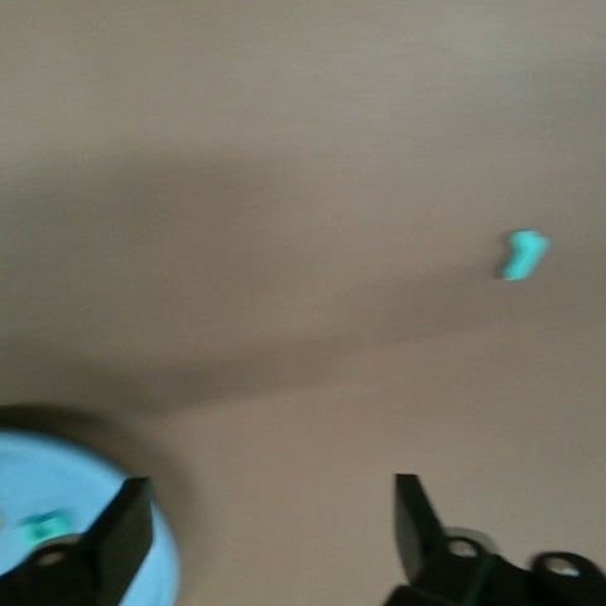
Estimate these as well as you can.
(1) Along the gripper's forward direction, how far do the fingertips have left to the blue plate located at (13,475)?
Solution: approx. 11.1 cm
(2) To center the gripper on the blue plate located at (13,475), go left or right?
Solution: left
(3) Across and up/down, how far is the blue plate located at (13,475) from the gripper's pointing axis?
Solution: left 15.8 cm, then down 4.3 cm
